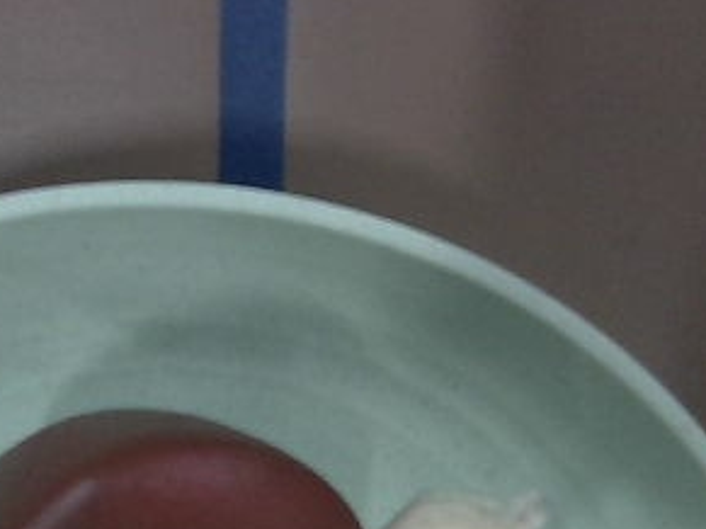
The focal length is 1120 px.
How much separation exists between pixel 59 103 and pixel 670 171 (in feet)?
0.304

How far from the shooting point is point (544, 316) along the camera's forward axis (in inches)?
5.98

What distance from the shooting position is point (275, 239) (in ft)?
0.495

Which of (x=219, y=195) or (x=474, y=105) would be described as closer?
(x=219, y=195)

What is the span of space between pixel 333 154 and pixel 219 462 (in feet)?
0.171

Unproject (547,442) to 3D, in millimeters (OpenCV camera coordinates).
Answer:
(29, 27, 171)

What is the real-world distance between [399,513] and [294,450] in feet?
0.062

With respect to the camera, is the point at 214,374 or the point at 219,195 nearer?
the point at 219,195

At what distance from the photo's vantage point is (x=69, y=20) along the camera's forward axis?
164 mm

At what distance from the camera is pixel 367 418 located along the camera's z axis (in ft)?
0.571

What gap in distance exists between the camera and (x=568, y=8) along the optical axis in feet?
0.564

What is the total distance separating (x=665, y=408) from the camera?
0.511 ft

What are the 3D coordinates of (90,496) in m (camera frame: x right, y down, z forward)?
(-0.033, 0.029, 0.137)

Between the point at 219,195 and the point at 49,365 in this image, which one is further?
the point at 49,365

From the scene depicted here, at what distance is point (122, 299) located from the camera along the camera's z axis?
0.536 ft

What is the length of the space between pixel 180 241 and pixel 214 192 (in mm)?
12

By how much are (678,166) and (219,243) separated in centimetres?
7.2

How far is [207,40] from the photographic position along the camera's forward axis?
167 mm

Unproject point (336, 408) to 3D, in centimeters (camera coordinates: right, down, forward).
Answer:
(-0.3, 2.2, 17.3)

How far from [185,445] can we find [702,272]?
8.7cm

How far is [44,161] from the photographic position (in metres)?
0.167
